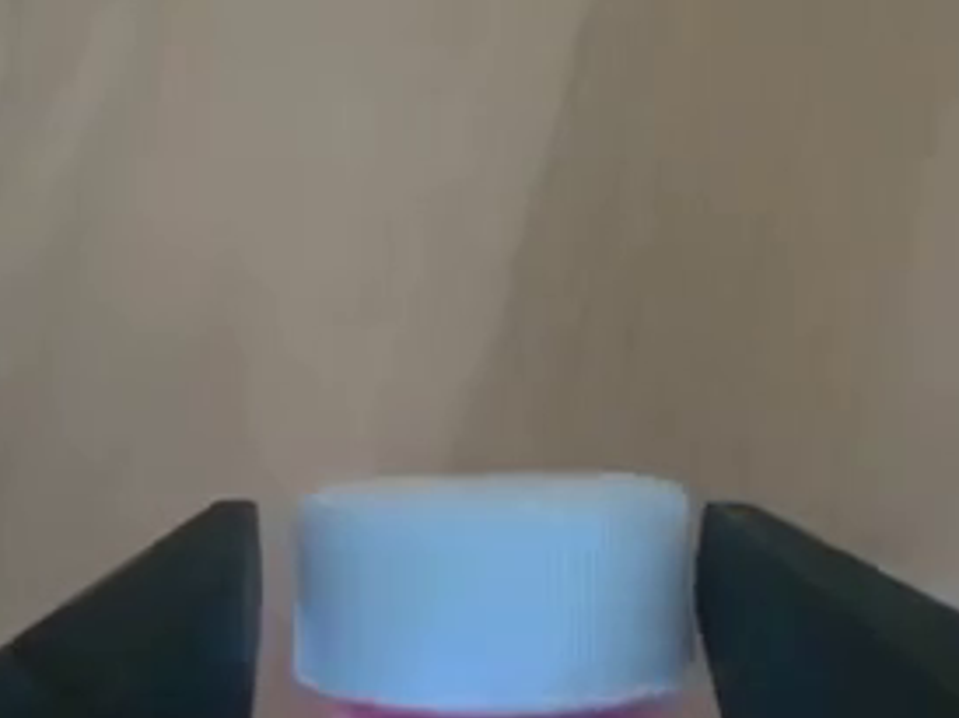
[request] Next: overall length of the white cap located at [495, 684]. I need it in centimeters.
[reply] roughly 3 cm
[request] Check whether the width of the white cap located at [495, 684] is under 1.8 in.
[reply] yes
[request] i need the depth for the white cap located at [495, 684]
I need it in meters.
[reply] roughly 0.09 m
